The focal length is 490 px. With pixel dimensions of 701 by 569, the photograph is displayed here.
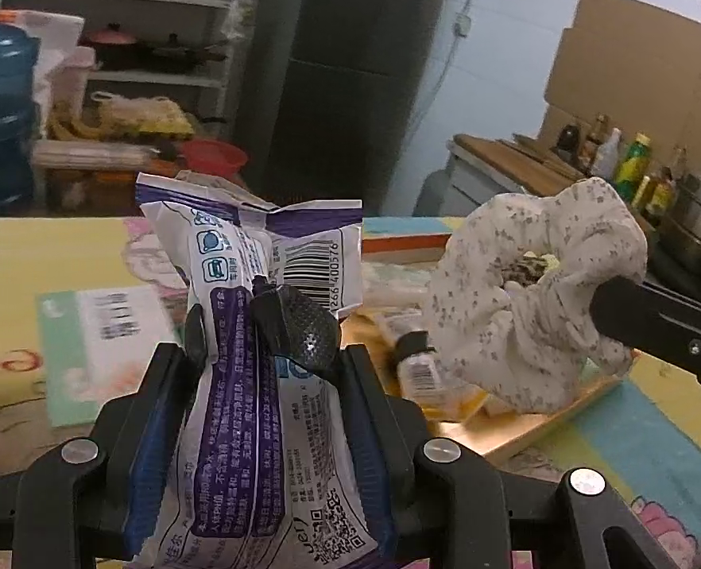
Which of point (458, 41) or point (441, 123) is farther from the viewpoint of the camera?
point (441, 123)

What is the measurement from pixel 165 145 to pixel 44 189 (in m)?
0.432

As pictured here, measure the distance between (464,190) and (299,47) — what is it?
3.100 ft

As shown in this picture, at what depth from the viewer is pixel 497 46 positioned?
6.033 feet

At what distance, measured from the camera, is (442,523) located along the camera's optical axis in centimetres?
7.3

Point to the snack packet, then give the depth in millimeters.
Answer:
(268,386), 102 millimeters

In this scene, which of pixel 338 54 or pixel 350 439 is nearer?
pixel 350 439

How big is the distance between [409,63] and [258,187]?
3.029ft

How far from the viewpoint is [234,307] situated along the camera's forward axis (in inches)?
4.24

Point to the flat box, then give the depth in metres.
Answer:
[109, 330], 0.213 metres

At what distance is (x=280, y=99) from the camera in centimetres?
190.6

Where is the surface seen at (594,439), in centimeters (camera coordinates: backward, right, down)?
(-35.1, 20.2, 12.8)

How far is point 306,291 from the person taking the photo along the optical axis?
0.143m

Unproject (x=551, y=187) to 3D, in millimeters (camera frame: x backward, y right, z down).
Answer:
(-1223, 546, -241)

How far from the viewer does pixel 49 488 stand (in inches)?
2.48

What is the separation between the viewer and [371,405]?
98 millimetres

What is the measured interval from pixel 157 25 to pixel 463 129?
57.82 inches

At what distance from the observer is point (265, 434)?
96 millimetres

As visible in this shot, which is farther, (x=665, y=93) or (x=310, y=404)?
(x=665, y=93)
